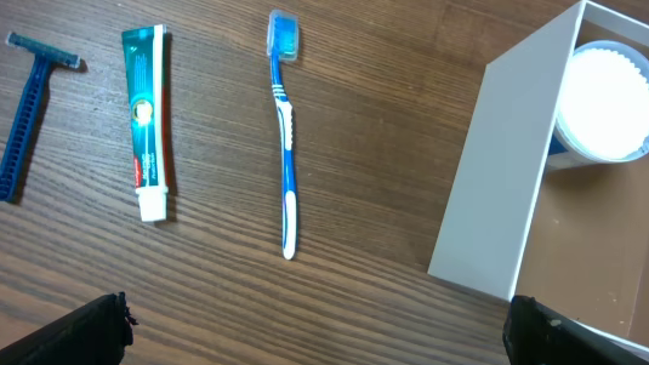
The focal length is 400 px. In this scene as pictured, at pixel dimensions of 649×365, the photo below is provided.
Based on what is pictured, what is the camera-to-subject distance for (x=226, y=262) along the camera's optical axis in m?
0.29

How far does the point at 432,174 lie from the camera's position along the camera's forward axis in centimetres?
31.5

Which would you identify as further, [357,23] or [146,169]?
[357,23]

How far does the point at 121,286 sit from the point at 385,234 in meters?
0.19

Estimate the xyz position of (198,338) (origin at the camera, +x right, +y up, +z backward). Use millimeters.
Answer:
(-90, -111, -278)

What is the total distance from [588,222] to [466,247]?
14.0cm

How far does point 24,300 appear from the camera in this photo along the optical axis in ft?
0.87

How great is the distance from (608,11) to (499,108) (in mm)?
83

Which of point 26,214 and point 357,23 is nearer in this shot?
point 26,214

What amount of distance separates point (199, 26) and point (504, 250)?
0.874 feet

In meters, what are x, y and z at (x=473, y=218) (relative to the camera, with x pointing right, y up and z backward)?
(0.102, -0.025, -0.272)

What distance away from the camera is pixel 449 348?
0.30 m

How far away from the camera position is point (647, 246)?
337 mm

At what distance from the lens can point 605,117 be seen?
25.1 cm

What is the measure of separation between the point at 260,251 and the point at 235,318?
0.165ft

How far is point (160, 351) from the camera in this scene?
0.27 m

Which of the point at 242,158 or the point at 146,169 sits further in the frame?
the point at 242,158

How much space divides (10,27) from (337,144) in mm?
257

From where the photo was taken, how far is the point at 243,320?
0.28m

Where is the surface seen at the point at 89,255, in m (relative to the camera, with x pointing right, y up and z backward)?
(-0.166, -0.051, -0.273)

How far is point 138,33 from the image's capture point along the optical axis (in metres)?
0.29
